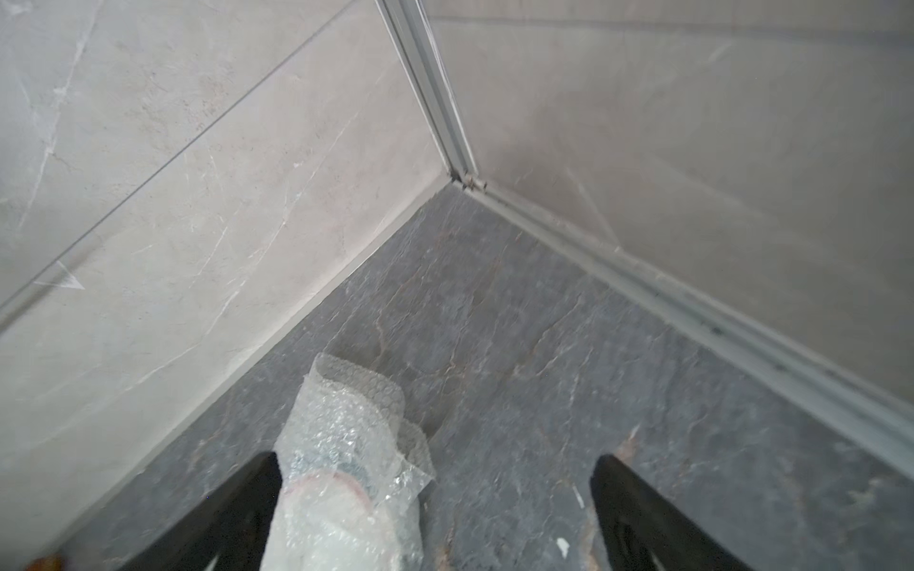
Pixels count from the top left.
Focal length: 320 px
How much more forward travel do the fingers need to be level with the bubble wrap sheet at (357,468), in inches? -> 4.8 in
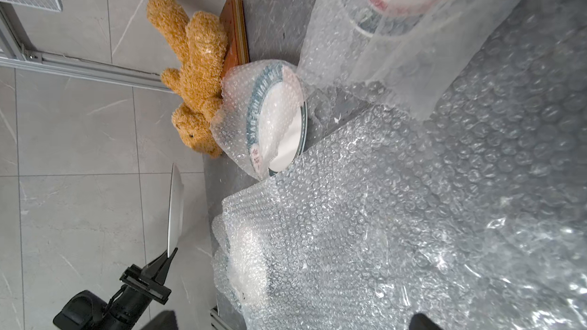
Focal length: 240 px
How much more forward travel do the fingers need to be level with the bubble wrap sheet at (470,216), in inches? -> 3.8 in
